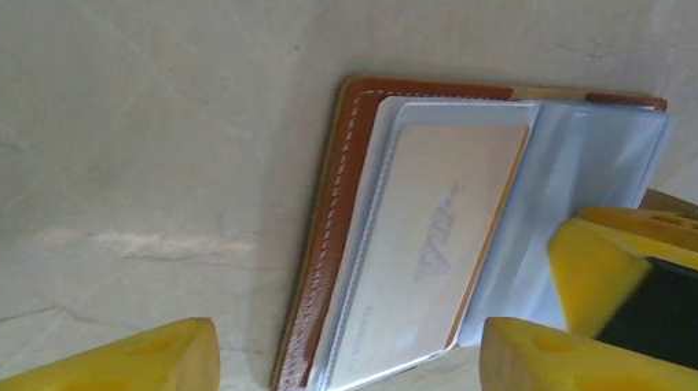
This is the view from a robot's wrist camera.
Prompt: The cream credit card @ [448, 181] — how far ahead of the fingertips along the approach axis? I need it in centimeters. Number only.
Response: 6.2

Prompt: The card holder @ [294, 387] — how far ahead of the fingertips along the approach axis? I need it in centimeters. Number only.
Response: 4.1

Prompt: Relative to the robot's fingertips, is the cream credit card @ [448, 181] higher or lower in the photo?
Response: higher

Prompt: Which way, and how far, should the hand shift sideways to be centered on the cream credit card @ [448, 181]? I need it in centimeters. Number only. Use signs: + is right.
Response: +2.8

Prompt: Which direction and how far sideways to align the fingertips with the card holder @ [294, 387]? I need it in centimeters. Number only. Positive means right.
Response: -1.5

